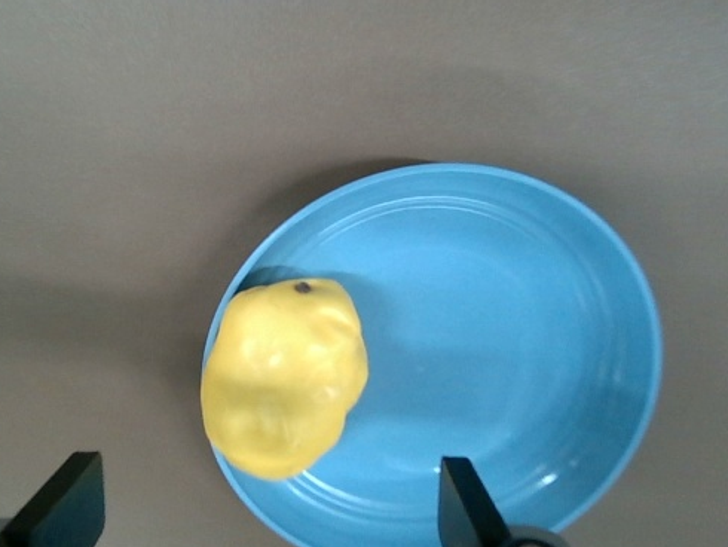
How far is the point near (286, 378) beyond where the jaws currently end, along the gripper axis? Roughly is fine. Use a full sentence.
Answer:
Along where the gripper points, the separation between its tips and the point near (286, 378) is 4 cm.
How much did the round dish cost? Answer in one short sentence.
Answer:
I can't tell the dish's price from the photo.
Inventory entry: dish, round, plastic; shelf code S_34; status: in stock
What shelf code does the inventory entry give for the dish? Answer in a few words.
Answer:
Shelf code S_34
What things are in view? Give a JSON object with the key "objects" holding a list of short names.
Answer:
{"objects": ["lumpy yellow item", "blue plate", "black gripper fingers", "grey-brown surface"]}
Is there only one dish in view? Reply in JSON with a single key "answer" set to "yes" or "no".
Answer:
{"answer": "yes"}
